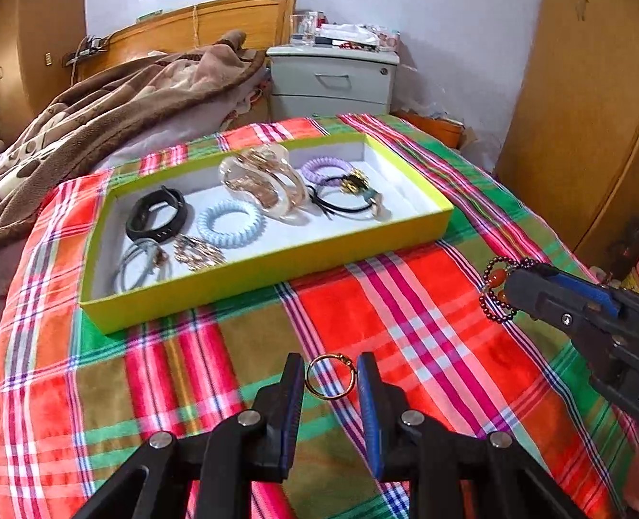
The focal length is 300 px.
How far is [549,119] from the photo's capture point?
750 millimetres

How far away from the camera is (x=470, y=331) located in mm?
174

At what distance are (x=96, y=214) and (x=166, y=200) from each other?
96mm

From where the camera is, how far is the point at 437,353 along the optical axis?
0.162 meters

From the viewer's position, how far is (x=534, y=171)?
0.896 metres

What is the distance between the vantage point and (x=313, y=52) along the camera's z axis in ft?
2.391

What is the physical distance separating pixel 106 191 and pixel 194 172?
128 mm

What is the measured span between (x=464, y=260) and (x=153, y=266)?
0.244 metres

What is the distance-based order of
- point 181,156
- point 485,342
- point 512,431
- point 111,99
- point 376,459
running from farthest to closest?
point 111,99
point 181,156
point 485,342
point 512,431
point 376,459

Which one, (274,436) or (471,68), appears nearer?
(274,436)

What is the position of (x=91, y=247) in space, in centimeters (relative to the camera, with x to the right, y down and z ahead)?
(-17.4, -1.3, 17.6)

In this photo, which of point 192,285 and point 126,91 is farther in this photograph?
point 126,91

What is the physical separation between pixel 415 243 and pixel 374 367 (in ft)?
0.481

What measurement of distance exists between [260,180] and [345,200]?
0.254 ft

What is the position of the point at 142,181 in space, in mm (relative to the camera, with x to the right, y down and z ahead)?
(-171, -79, 242)

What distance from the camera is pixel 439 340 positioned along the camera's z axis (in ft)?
0.555

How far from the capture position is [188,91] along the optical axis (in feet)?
1.928

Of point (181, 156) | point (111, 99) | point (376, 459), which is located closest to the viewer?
point (376, 459)

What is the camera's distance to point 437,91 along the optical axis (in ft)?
3.202

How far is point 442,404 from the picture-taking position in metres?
0.138

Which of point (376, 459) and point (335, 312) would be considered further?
point (335, 312)

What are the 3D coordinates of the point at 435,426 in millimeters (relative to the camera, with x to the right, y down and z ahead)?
(32, 46, 67)

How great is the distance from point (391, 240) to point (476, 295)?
7.6 cm
